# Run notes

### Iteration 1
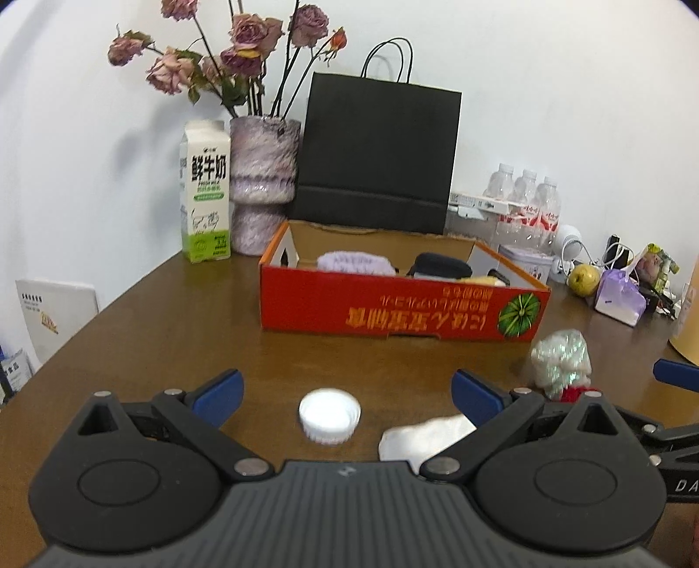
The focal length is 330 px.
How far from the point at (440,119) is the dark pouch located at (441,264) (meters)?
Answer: 0.266
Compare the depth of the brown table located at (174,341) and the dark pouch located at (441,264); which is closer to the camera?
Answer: brown table
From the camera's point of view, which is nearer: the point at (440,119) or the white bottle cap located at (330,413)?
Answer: white bottle cap located at (330,413)

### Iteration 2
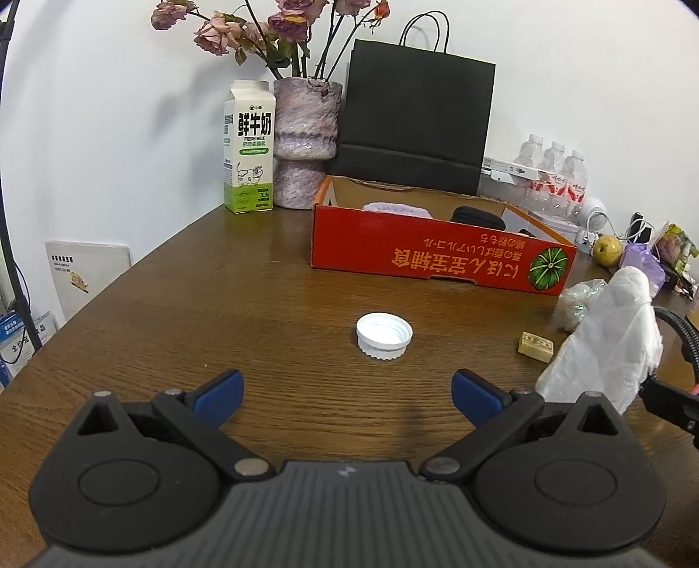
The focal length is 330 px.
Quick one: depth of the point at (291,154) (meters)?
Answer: 0.514
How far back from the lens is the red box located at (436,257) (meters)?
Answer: 0.343
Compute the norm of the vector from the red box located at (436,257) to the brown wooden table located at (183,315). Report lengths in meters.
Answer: 0.259
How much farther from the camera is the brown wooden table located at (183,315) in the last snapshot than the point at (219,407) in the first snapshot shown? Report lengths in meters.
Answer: 0.138
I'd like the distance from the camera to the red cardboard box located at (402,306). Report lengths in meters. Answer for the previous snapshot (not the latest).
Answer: 0.322
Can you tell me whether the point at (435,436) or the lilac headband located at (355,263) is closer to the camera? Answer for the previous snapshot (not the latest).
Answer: point at (435,436)
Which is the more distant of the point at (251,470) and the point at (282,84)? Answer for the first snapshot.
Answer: point at (282,84)
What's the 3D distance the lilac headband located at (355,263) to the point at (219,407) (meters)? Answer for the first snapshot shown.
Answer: 0.283
